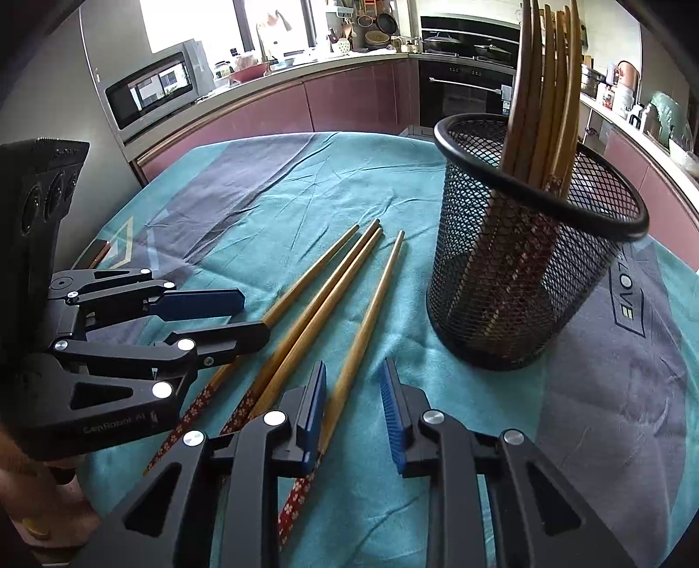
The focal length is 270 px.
Q: When you look at this photo, can you tell me which of the two, the point at x=134, y=179 or the point at x=523, y=429, is positioned farther away from the camera that took it?
(A) the point at x=134, y=179
(B) the point at x=523, y=429
A: (A)
Q: What distance is the point at x=185, y=223 from the camera at?
(A) 132 millimetres
(B) 703 millimetres
(C) 230 millimetres
(D) 402 millimetres
A: (C)
Q: What's the depth of the point at x=393, y=528 in this frame?
(A) 53 millimetres
(B) 81 millimetres
(C) 34 millimetres
(D) 125 millimetres
A: (B)
Q: Estimate how far the point at x=523, y=429 lies from the point at x=166, y=200 in the physical scene.
(A) 421 millimetres
(B) 1362 millimetres
(C) 757 millimetres
A: (A)
Q: What distance is the point at x=162, y=217 from the camera at?
(A) 168 millimetres
(B) 252 millimetres
A: (B)
Q: Compare the point at x=180, y=172 with the point at x=166, y=200: which one is closer to the camera?
(A) the point at x=180, y=172
(B) the point at x=166, y=200
A: (B)
